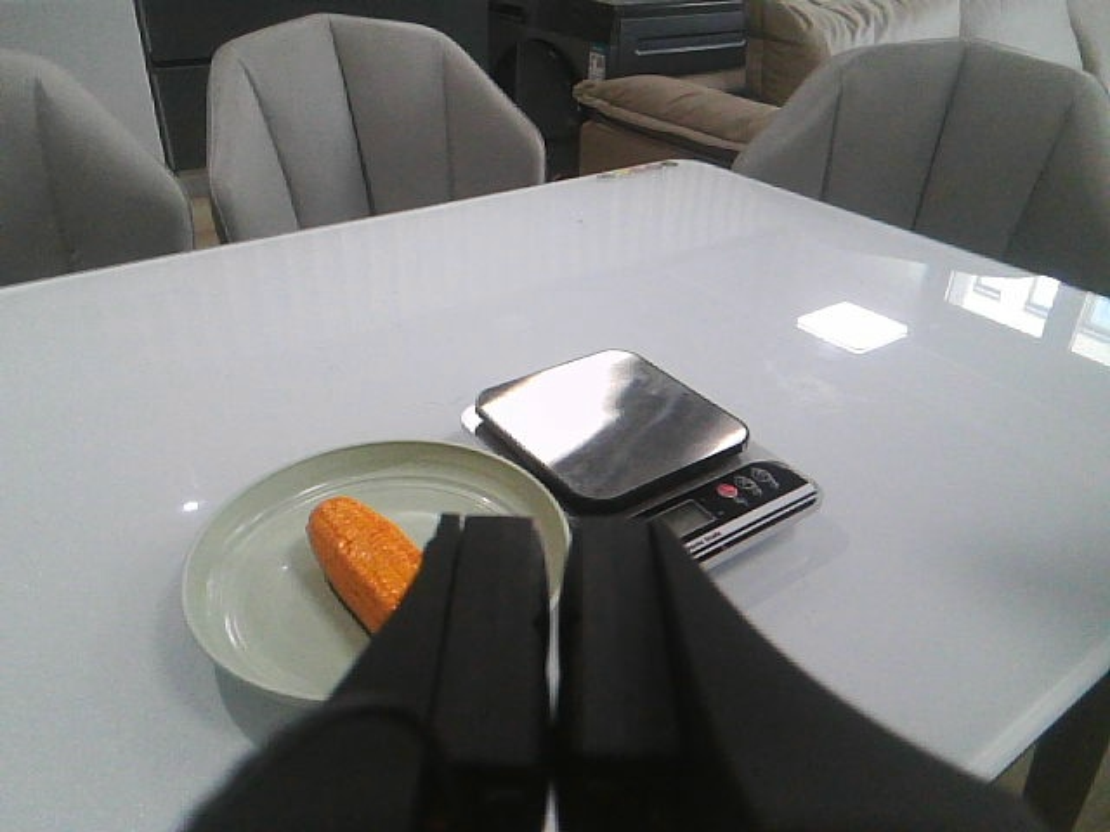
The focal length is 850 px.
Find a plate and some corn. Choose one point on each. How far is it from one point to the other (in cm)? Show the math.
Plate: at (264, 614), depth: about 42.5 cm
Corn: at (368, 559), depth: about 41.1 cm
Offset across the image: about 6.2 cm
Depth offset = 42.5 - 41.1 = 1.4 cm
Total distance = sqrt(offset across the image^2 + depth offset^2) = sqrt(6.2^2 + 1.4^2) = 6.4 cm
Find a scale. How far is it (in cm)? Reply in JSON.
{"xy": [626, 442], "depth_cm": 51.8}
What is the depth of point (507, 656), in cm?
8.3
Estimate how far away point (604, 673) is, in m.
0.08
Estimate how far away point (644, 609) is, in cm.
9.3
